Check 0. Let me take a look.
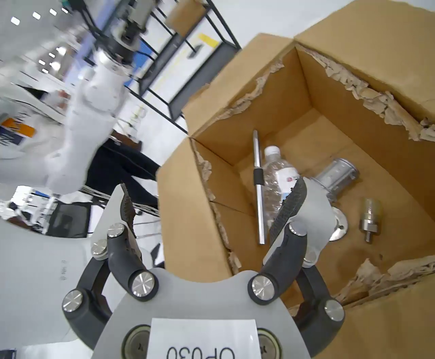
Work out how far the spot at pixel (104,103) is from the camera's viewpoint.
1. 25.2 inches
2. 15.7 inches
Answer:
2
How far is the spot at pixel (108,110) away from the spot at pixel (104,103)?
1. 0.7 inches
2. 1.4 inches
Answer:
1
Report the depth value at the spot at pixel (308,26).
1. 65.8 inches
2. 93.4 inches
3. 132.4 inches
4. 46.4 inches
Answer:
4
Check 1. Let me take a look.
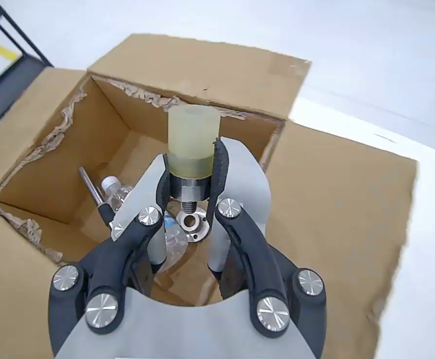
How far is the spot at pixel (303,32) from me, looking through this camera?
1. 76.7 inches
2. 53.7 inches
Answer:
2
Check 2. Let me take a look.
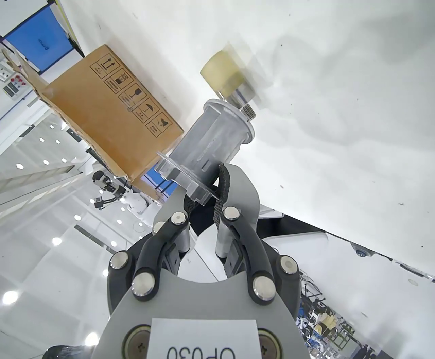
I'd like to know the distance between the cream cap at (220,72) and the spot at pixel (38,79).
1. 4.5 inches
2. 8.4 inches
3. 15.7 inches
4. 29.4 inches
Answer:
3
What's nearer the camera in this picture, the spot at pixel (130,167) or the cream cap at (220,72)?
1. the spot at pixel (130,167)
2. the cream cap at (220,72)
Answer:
2
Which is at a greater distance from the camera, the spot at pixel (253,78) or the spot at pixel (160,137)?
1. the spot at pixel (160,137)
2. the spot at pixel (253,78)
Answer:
1
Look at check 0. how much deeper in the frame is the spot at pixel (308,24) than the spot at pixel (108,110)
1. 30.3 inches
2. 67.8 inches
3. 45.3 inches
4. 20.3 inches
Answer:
1
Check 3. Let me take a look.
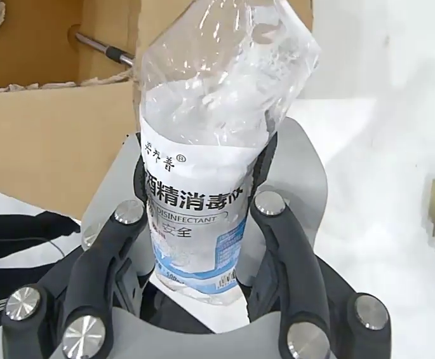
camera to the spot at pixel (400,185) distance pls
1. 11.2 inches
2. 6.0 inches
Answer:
1
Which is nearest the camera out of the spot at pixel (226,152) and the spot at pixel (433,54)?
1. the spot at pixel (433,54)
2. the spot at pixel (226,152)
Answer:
2
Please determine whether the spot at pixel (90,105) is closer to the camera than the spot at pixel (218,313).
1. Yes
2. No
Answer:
1
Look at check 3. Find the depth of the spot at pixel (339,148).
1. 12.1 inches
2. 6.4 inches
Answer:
1
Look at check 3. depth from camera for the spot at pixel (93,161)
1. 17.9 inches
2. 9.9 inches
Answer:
2
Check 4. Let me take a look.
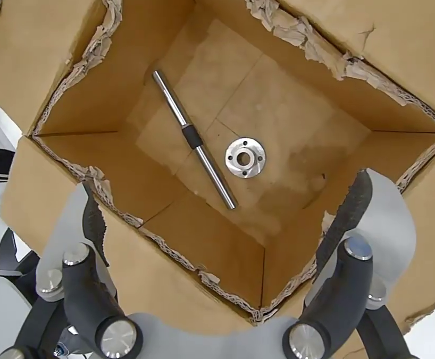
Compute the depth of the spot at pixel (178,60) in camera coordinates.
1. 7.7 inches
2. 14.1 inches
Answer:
2
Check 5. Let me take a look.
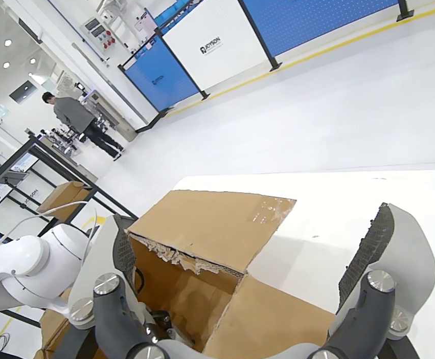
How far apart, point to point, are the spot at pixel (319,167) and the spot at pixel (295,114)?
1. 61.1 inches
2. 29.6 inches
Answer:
2
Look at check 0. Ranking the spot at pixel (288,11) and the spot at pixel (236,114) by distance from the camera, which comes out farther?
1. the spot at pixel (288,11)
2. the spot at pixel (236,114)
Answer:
1
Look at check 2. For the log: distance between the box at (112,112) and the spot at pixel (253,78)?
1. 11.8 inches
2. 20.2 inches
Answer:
1
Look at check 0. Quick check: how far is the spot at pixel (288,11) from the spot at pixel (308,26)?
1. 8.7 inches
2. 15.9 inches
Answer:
2
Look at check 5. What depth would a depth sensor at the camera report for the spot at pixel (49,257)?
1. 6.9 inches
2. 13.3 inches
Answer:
2
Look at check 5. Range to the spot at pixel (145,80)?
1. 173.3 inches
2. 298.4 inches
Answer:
1
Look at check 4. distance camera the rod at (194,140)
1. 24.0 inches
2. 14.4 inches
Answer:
2
